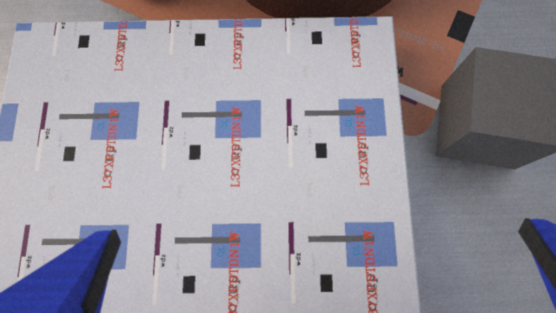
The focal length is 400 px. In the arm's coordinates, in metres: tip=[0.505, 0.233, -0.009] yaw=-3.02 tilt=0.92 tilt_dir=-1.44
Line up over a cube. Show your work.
Cube: at (499, 109)
Going straight down, the gripper lands at: (306, 242)
Offset right in the image ≈ 0.078 m
Offset up in the image ≈ 0.049 m
Image right, in the arm's axes = (cos(yaw), sin(yaw)) = (cos(-3.02), sin(-3.02)) = (-0.993, -0.121)
Image up, in the arm's axes = (-sin(yaw), cos(yaw)) = (0.121, -0.993)
Move = offset right × image right + offset up × image up = 0.078 × (-0.993, -0.121) + 0.049 × (0.121, -0.993) = (-0.072, -0.058) m
New position = tip + move = (0.505, 0.233) + (-0.072, -0.058) = (0.433, 0.175) m
Distance to move = √((-0.072)² + (-0.058)²) = 0.092 m
Lined up to begin with (within 0.02 m)? 0.092 ≥ 0.02, so no
